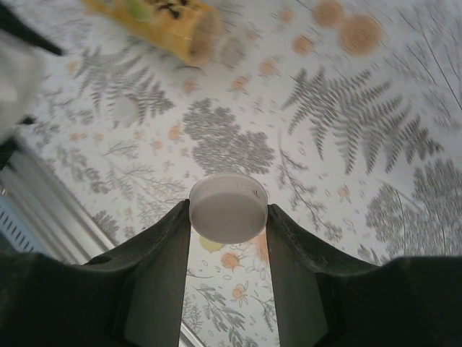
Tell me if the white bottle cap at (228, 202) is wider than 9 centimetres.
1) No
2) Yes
1
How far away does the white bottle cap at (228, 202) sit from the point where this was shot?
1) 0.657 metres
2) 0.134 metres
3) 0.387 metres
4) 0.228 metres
2
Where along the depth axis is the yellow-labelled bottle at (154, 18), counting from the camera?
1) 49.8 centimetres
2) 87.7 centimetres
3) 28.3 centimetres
3
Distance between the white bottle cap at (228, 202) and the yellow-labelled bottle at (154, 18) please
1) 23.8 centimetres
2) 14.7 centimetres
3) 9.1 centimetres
1
